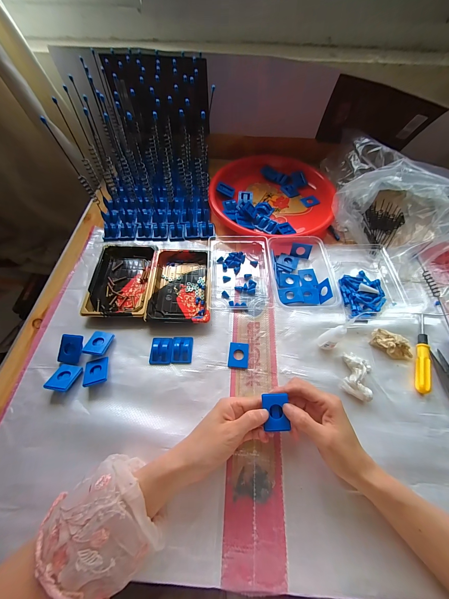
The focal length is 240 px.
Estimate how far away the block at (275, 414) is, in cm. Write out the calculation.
Endpoints: (276, 392), (276, 432)
Real span ≈ 5.1 cm
Span in pixels = 432 - 392 = 40 px
Depth = focal length · real span / span in pixels = 240 · 5.1 / 40 = 30.6 cm
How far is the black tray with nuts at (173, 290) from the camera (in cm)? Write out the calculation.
Endpoints: (177, 250), (177, 322)
Real span ≈ 13.5 cm
Span in pixels = 322 - 250 = 72 px
Depth = focal length · real span / span in pixels = 240 · 13.5 / 72 = 45.0 cm
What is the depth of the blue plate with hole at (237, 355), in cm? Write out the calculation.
Endpoints: (238, 342), (238, 368)
Real span ≈ 4.3 cm
Span in pixels = 368 - 342 = 26 px
Depth = focal length · real span / span in pixels = 240 · 4.3 / 26 = 39.7 cm
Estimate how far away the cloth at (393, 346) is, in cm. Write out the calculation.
Endpoints: (370, 339), (412, 355)
Real span ≈ 7.4 cm
Span in pixels = √((412 - 370)² + (355 - 339)²) = 45 px
Depth = focal length · real span / span in pixels = 240 · 7.4 / 45 = 39.5 cm
